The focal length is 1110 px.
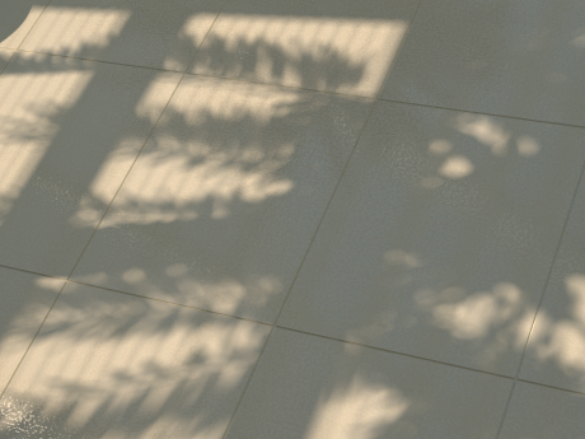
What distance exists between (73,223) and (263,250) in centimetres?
77

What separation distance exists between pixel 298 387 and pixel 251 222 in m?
0.77

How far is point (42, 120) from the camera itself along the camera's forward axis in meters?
4.68

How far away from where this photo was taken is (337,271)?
13.0 ft

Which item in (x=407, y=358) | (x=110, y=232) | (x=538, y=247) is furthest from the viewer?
(x=110, y=232)

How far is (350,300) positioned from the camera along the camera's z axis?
12.7ft

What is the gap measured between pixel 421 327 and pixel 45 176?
65.8 inches

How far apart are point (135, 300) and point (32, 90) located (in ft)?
4.28

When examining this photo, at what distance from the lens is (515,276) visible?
3847 mm

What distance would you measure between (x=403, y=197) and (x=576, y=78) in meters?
0.84

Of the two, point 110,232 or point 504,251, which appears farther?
point 110,232

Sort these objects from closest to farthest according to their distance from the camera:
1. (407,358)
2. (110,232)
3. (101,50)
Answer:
(407,358), (110,232), (101,50)

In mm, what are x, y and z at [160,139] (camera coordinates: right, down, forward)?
(-526, -314, 4514)

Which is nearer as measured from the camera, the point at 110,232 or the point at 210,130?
the point at 110,232

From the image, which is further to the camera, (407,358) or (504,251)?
(504,251)

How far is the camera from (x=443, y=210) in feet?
13.4

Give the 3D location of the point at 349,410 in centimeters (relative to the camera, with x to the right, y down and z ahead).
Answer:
(19, 61, 355)

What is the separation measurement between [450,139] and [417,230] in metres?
0.46

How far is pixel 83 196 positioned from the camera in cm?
435

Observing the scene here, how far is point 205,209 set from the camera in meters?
4.23

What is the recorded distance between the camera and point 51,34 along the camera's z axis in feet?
16.6

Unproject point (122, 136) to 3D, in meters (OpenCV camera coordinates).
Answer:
(-0.68, -0.33, 4.55)

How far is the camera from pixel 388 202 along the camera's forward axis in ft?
13.6
